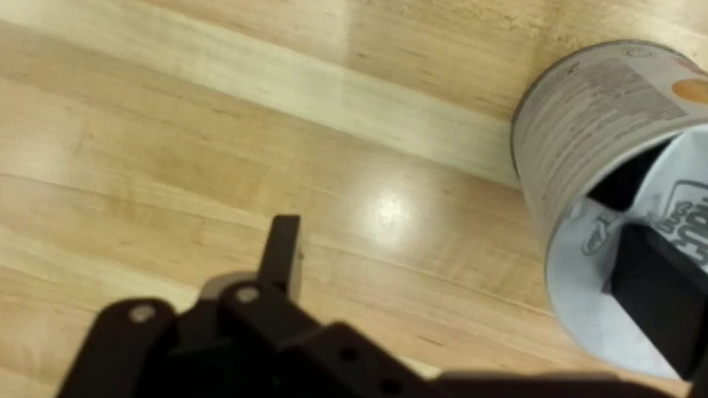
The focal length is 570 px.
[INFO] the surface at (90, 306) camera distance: 30.5 cm
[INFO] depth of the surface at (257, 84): 23.2 cm
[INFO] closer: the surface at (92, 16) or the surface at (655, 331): The surface at (655, 331)
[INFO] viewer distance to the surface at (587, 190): 14.4 cm
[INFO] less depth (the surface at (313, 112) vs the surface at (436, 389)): The surface at (436, 389)
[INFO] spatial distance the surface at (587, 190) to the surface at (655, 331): 3.7 cm
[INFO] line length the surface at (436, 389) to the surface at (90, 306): 27.0 cm
